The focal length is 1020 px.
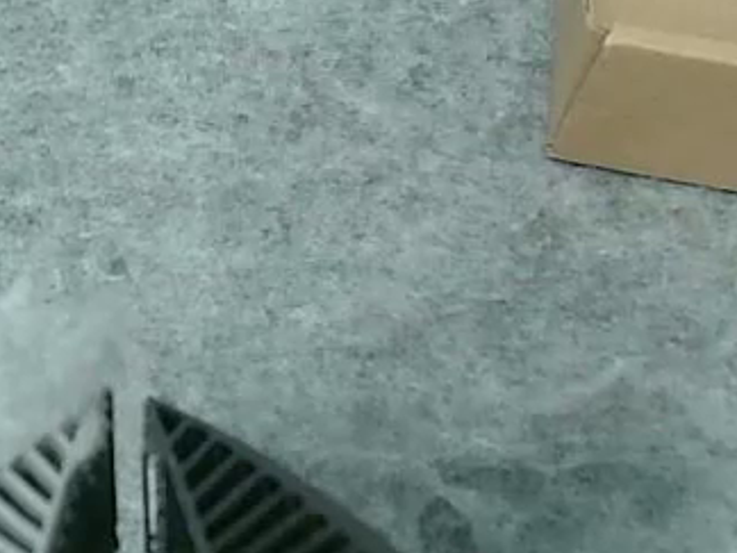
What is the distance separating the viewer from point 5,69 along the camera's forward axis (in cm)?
23.4

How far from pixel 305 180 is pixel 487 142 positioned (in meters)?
0.04

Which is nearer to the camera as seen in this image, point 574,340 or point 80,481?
point 80,481

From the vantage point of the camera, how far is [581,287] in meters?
0.21

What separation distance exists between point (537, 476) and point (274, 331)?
0.06m

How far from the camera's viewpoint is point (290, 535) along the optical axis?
0.10 meters

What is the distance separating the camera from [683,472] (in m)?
0.19

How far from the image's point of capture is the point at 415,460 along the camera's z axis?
186mm

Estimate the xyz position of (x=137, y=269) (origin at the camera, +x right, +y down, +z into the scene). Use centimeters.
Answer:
(-4.7, -0.1, 20.4)

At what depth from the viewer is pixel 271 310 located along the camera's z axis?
0.20 meters

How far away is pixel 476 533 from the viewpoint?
0.18 meters

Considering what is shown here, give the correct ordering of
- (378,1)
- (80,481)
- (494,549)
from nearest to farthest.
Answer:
1. (80,481)
2. (494,549)
3. (378,1)

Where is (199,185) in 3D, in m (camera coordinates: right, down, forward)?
(-0.036, -0.020, 0.218)

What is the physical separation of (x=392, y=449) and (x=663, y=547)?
4.7 centimetres

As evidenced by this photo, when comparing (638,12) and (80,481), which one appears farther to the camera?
(638,12)

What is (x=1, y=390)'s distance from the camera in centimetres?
18.6

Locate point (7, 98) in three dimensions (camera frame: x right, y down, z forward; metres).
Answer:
(-0.083, -0.041, 0.229)

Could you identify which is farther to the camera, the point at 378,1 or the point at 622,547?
the point at 378,1

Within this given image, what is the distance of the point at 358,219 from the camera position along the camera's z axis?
0.22 m

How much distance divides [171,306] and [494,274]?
0.07 m

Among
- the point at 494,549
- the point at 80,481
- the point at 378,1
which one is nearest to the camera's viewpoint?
the point at 80,481

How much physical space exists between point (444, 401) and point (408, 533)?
2.6cm

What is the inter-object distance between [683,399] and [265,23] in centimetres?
12.7
